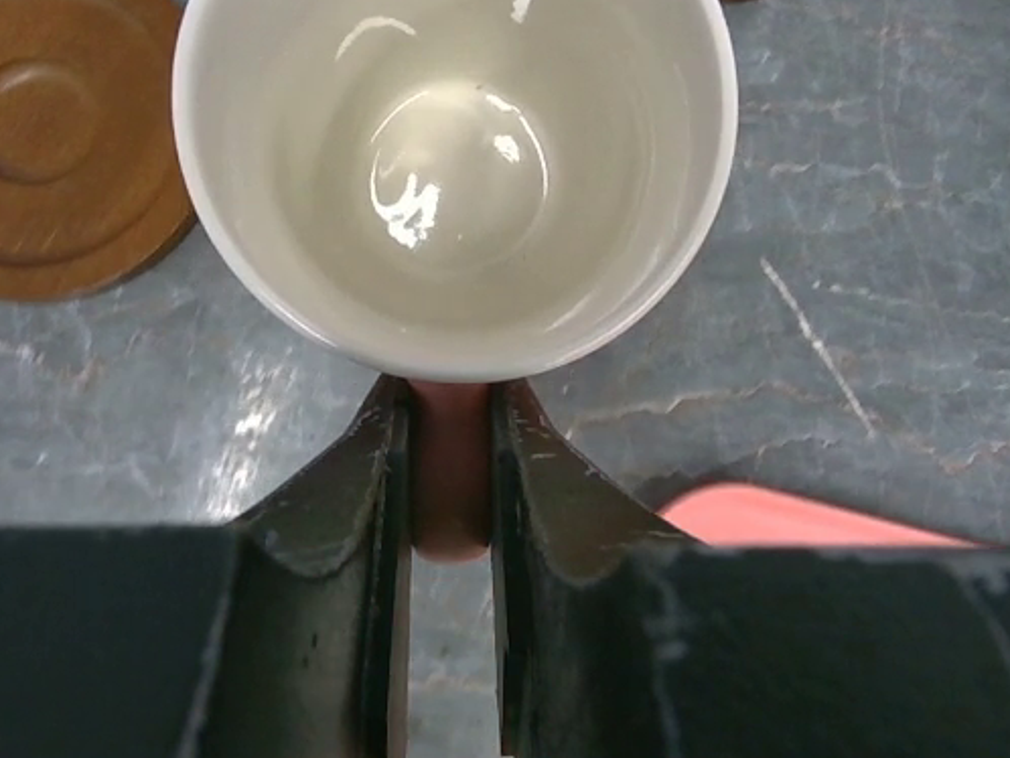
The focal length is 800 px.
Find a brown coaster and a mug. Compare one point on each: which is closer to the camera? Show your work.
Brown coaster: pixel (5, 142), depth ~ 23.6 cm
Mug: pixel (457, 88), depth ~ 16.4 cm
Compare the depths: 16.4 < 23.6
Answer: mug
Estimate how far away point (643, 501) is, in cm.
24.9
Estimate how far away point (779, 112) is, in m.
0.275
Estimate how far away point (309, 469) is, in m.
0.098
